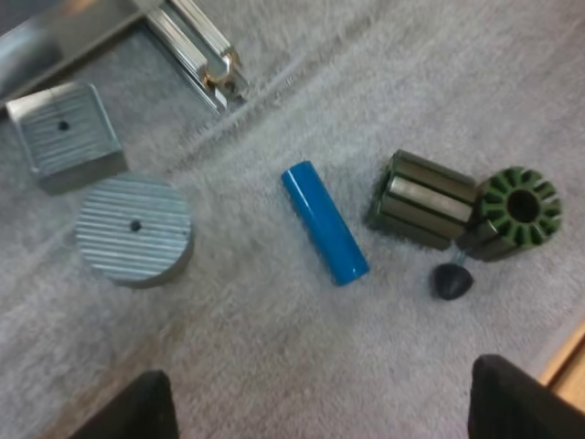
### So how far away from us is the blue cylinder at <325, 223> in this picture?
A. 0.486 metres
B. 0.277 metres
B.

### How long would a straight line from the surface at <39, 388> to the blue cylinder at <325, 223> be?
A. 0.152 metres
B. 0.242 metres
A.

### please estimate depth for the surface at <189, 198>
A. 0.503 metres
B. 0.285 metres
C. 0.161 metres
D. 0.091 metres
B.

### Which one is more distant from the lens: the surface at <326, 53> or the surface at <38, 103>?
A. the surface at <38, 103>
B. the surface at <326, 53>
B.

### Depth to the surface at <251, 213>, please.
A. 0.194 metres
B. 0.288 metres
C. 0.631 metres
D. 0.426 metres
B.

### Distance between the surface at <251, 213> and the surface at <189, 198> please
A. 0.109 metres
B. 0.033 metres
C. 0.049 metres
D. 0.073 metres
B.

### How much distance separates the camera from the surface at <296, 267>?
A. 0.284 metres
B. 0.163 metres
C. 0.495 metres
A.

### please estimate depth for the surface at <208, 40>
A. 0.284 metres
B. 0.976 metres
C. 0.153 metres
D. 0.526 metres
A.

